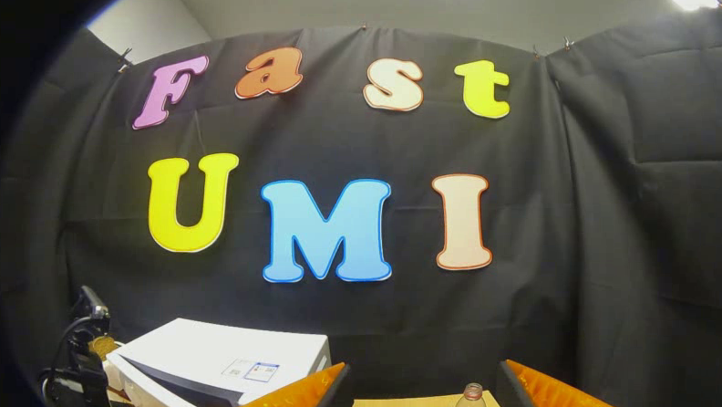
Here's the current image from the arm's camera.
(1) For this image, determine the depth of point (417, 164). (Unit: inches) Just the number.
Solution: 31.6
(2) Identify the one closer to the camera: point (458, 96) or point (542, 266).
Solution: point (542, 266)
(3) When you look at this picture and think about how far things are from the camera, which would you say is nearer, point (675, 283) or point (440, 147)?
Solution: point (675, 283)
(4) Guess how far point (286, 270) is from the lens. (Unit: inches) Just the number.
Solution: 29.3
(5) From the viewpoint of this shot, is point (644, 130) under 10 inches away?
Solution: no
